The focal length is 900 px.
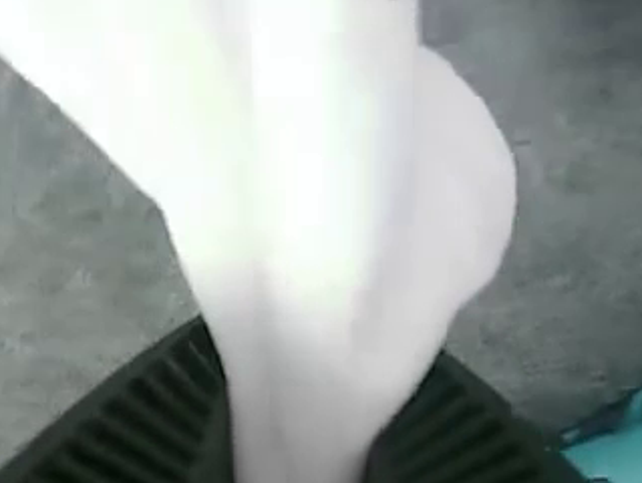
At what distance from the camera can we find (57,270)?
9.82 inches

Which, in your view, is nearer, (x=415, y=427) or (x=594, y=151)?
(x=415, y=427)

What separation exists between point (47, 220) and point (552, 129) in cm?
13.6

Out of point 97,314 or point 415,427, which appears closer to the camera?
point 415,427

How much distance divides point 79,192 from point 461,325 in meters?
0.111

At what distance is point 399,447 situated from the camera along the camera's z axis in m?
0.105

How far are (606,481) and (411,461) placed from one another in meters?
0.184

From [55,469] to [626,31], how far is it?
0.188 m

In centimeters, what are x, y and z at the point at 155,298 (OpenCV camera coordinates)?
(-4.5, 1.5, 25.3)

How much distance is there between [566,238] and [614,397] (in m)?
0.054

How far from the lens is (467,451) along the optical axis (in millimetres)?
102

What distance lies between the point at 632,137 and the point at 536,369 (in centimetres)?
7.3

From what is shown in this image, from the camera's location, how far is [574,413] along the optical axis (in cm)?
27.2

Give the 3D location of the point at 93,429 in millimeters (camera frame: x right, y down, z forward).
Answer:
(-24, 20, 100)

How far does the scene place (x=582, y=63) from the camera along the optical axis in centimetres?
23.2

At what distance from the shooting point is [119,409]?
0.104 meters

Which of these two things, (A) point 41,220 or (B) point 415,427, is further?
(A) point 41,220

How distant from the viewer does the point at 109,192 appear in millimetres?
242

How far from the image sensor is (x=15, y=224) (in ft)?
0.802

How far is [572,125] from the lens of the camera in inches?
9.38

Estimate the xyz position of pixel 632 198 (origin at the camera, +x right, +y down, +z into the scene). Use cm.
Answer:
(8.6, -1.2, 24.7)
